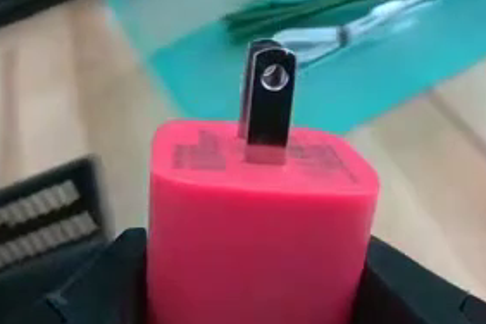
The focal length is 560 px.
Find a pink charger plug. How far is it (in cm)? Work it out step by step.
Position in the image: (264, 185)
Opposite edges: (150, 221), (369, 232)
Size in the image = sqrt((369 - 150)**2 + (232 - 221)**2) = 219 px
Physical size ~ 3.3 cm
Distance = focal length * physical size / size in the image = 560 * 3.3 / 219 = 8.4 cm
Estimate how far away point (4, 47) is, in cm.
52.9
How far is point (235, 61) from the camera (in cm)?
41.7
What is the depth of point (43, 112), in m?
0.442
